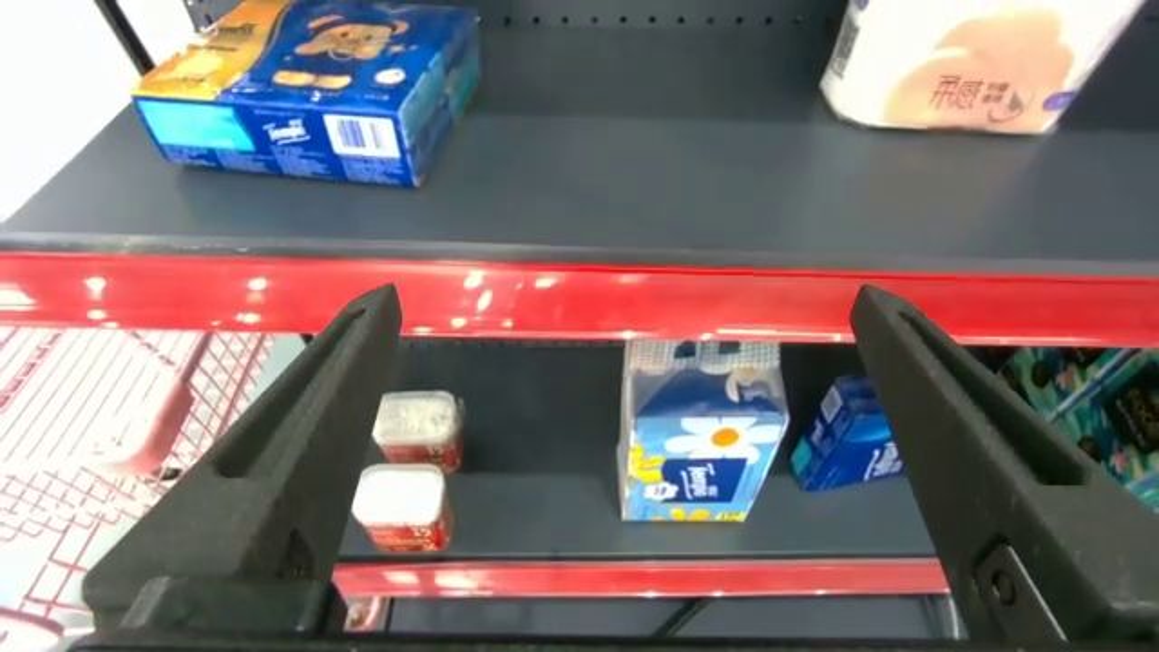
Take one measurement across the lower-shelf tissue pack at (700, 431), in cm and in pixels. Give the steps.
True size: about 14.4 cm
Opposite edges: (622, 431), (786, 431)
Size in pixels = 786 - 622 = 164 px
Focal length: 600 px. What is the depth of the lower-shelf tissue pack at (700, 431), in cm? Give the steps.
Depth = focal length * true size / size in pixels = 600 * 14.4 / 164 = 52.7 cm
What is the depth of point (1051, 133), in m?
0.410
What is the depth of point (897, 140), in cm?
39.7
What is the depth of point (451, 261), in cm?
30.8
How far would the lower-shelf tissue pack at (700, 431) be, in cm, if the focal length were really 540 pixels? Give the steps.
Depth = focal length * true size / size in pixels = 540 * 14.4 / 164 = 47.4 cm
